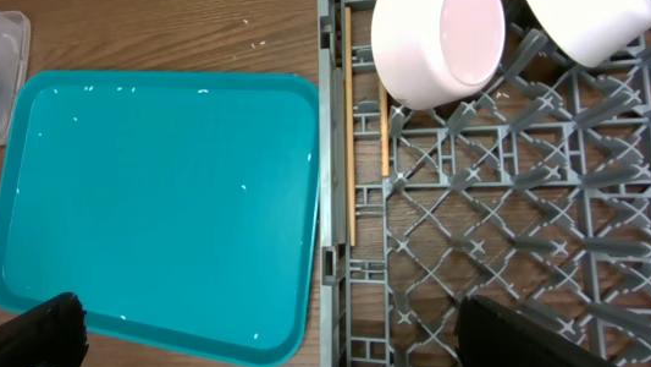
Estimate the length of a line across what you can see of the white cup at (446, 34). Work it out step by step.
Physical span ≈ 10.9 cm
Edges: (371, 41), (505, 30)
Span in the image = √((505 − 371)² + (41 − 30)²) = 134 px
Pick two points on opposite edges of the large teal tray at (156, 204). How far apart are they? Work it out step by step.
Physical span ≈ 30.6 cm
Edges: (140, 341), (171, 72)
Span in the image = √((171 − 140)² + (341 − 72)²) = 271 px
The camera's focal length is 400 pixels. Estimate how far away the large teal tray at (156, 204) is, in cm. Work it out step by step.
Depth = focal length × physical span / span in the image = 400 × 30.6 / 271 = 45.2 cm
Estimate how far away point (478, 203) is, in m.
0.358
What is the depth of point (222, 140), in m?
0.448
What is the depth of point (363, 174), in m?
0.393
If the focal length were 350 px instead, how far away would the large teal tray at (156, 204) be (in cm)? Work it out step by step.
Depth = focal length × physical span / span in the image = 350 × 30.6 / 271 = 39.5 cm
